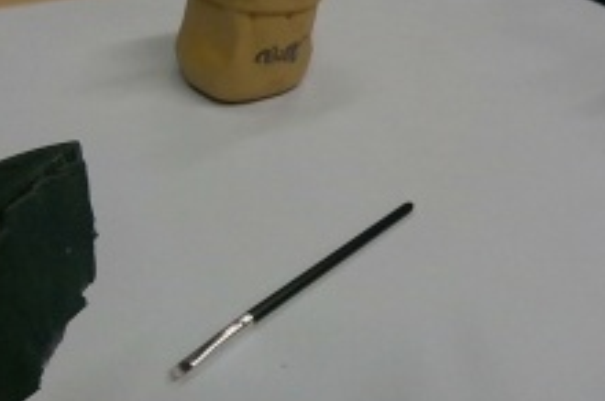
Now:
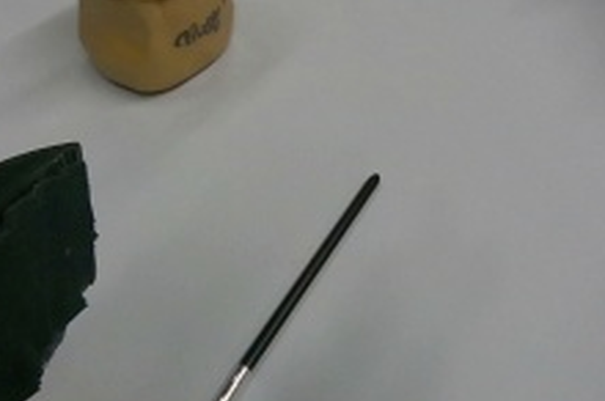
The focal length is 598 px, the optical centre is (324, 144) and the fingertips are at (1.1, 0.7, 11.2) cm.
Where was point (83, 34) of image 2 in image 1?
[179, 43]
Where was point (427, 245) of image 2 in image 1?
[447, 267]
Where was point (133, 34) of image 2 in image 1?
[222, 39]
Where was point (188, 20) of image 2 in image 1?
[271, 41]
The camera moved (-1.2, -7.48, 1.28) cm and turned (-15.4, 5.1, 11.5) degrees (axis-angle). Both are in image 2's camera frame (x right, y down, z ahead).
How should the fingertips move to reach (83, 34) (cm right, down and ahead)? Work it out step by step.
In image 1: (179, 43)
Lens distortion: small
Corrected for the turn = (179, 43) rotated by (15.4, -5.1, -11.5) degrees = (70, -98)
Shift in y = -98 - 34 = -132 px
Pixels from centre = -98 - 144 = -242 px
Depth = (focal length × move down - pixels from centre × move ahead) / shift = (598 × (-7.48) - (-242) × 1.28) / (-132) = (-4473.04 - (-309.76)) / (-132) = -4163.28 / (-132) = 31.5 cm
Right of the camera = (x - centre x) × depth / focal length = (83 - 324) × 31.5 / 598 = -12.7 cm
Down from the camera = (y - centre y) × depth / focal length = (34 - 144) × 31.5 / 598 = -5.8 cm
Offset = (right, down, depth) - fingertips = (-12.7, -5.8, 31.5) - (1.1, 0.7, 11.2) = (-13.8, -6.5, 20.3) cm
Is that point where the fingertips would close? no
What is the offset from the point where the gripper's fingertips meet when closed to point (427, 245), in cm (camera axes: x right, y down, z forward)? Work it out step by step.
In image 1: (447, 267)
Lens distortion: small
Corrected for the turn = (447, 267) rotated by (15.4, -5.1, -11.5) degrees = (397, 84)
Shift in y = 84 - 245 = -161 px
Pixels from centre = 84 - 144 = -60 px
Depth = (focal length × move down - pixels from centre × move ahead) / shift = (598 × (-7.48) - (-60) × 1.28) / (-161) = (-4473.04 - (-76.8)) / (-161) = -4396.24 / (-161) = 27.3 cm
Right of the camera = (x - centre x) × depth / focal length = (427 - 324) × 27.3 / 598 = 4.7 cm
Down from the camera = (y - centre y) × depth / focal length = (245 - 144) × 27.3 / 598 = 4.6 cm
Offset = (right, down, depth) - fingertips = (4.7, 4.6, 27.3) - (1.1, 0.7, 11.2) = (3.6, 3.9, 16.1) cm
Is that point where the fingertips would close? no
